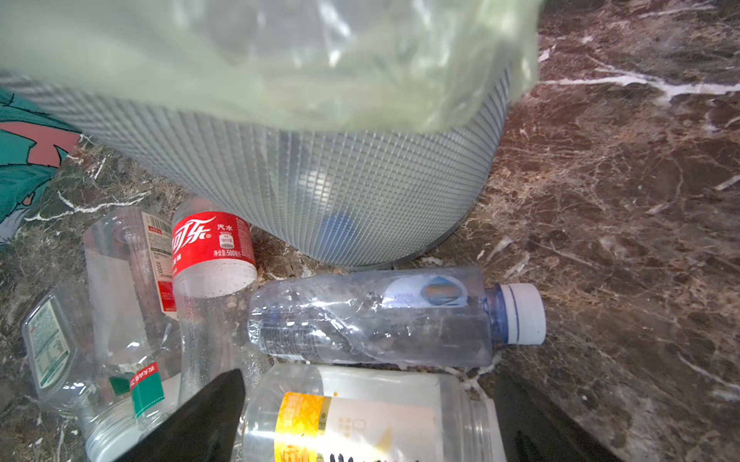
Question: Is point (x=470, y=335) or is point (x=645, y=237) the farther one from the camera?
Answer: point (x=645, y=237)

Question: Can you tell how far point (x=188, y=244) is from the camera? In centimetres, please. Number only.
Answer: 20.4

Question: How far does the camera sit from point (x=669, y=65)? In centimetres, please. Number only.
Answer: 20.3

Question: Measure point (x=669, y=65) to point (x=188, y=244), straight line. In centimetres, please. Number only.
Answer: 39.9

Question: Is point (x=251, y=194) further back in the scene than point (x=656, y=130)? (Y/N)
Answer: N

